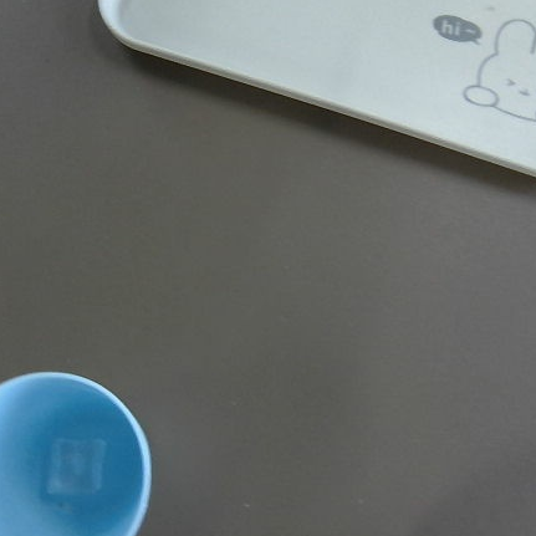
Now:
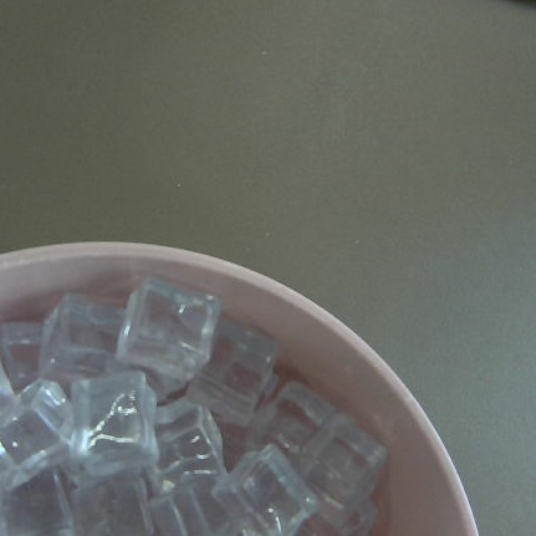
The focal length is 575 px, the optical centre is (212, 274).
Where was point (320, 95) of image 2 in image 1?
out of view
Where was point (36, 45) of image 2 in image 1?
[487, 328]
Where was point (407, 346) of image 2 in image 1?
out of view
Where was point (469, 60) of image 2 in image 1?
out of view
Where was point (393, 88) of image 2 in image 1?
out of view
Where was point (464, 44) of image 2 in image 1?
out of view
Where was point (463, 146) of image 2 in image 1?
out of view
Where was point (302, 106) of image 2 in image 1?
out of view
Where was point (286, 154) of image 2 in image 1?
out of view
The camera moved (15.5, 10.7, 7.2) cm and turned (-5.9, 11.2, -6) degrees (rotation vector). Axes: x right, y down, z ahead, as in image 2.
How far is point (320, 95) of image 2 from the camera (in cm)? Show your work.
In image 1: out of view, so can't triangulate
Estimated depth: about 27.3 cm
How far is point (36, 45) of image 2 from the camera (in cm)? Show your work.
In image 1: (487, 328)
Lens distortion: small
Corrected for the turn = (487, 328) rotated by (5.9, -11.2, 6) degrees = (355, 288)
Parallax in x = 355 - 36 = 319 px
Pixels from centre = 355 - 212 = 143 px
Depth = (focal length * move right - pixels from centre * move ahead) / parallax = (575 * 15.5 - 143 * 7.2) / 319 = (8912.5 - 1029.6) / 319 = 7882.9 / 319 = 24.7 cm
